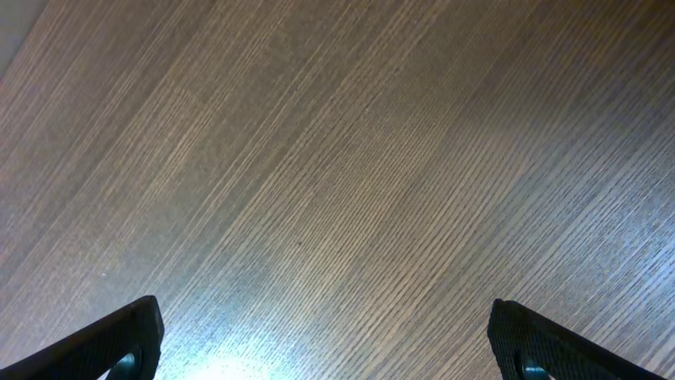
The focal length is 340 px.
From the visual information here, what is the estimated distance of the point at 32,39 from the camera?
0.291 meters

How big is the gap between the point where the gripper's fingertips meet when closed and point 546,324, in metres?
0.051

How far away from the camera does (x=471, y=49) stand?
0.225 meters

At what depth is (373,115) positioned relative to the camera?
0.235 meters

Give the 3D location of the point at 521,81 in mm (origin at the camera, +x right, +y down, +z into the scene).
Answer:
(120, -69, 219)

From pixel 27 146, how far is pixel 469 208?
358 mm

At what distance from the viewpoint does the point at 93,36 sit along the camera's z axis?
28.0 cm

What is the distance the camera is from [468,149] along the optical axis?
22.3 cm

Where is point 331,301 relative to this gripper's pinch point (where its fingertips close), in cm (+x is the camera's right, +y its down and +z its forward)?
(-0.2, 4.3, 14.0)

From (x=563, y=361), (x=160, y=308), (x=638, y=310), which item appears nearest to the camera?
(x=563, y=361)

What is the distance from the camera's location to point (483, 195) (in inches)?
8.66

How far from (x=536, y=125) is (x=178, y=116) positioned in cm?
25.3

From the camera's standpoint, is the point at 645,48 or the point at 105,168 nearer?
the point at 645,48

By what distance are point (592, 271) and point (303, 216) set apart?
185 mm

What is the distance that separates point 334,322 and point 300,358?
0.036m

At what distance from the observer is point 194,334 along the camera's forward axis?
0.253 metres

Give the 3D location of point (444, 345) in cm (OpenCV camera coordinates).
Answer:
(7.1, 10.2, 22.1)

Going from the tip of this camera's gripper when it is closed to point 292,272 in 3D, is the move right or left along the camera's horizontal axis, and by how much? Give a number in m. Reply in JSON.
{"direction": "left", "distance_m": 0.029}

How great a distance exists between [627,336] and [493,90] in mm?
169

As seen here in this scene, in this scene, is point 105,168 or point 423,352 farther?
point 105,168

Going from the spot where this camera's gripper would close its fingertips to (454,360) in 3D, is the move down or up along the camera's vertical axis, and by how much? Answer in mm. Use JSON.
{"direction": "down", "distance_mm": 76}

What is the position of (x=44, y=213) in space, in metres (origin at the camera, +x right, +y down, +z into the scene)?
(-0.241, 0.021, 0.282)

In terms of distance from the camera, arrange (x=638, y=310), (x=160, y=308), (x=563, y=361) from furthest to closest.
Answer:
(x=160, y=308) → (x=638, y=310) → (x=563, y=361)

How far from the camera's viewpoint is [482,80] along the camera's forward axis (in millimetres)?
223

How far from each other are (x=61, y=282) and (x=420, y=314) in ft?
0.931

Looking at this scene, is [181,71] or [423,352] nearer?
[423,352]

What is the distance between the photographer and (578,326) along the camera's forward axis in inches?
8.15
